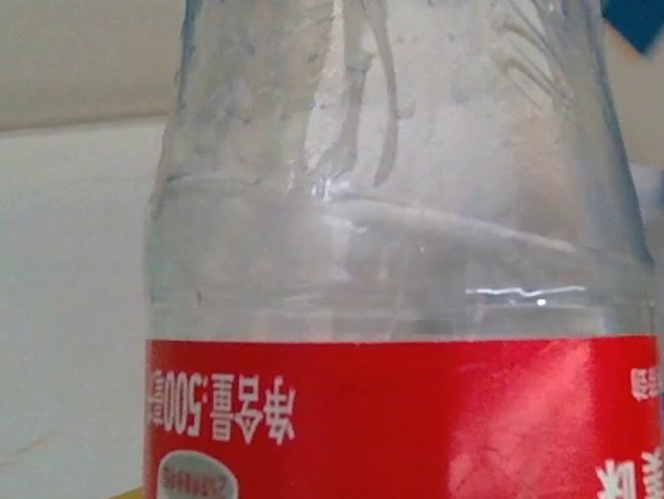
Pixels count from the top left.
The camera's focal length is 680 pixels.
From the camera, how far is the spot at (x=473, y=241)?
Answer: 6.8 centimeters or so.
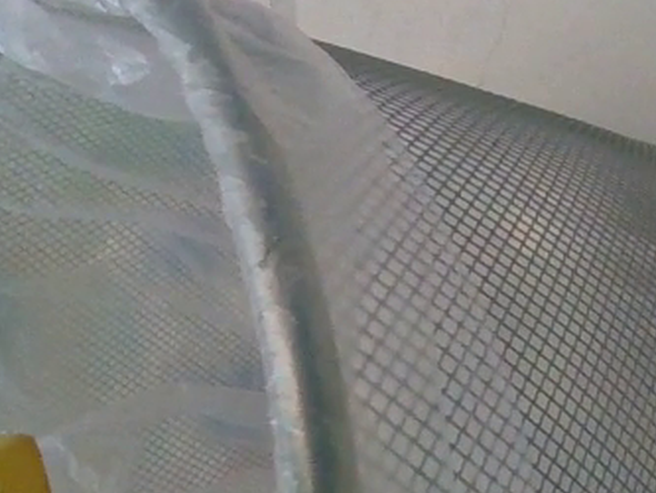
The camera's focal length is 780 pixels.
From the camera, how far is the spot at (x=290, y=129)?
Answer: 11.2 centimeters or so.
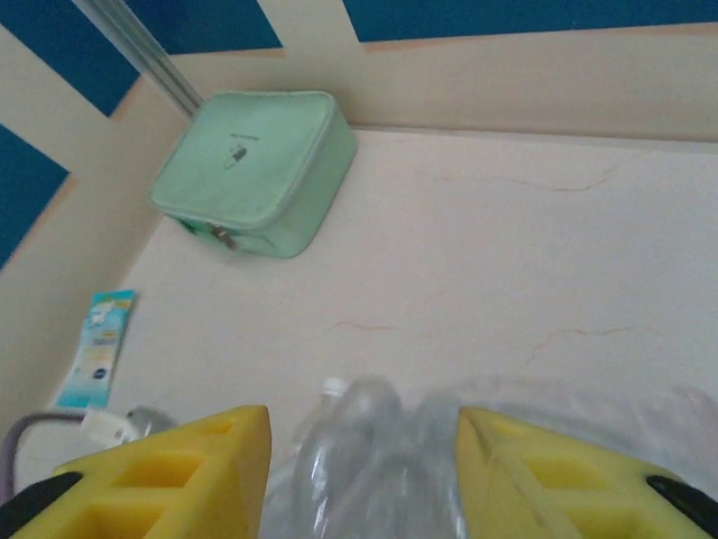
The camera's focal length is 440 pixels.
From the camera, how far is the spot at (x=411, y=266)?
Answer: 53.0 centimeters or so.
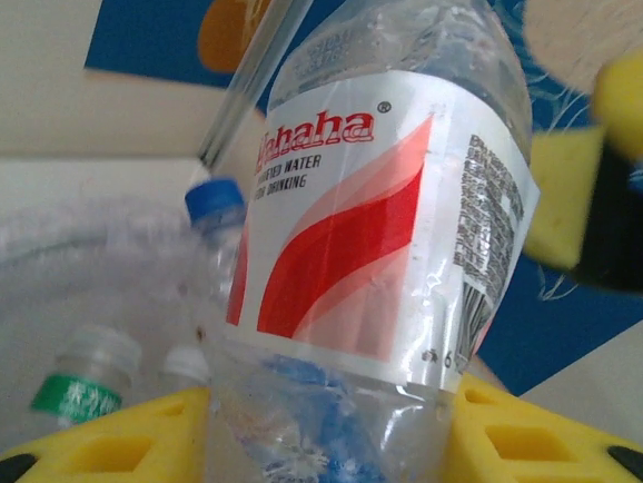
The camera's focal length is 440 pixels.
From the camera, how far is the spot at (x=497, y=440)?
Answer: 7.2 centimeters or so.
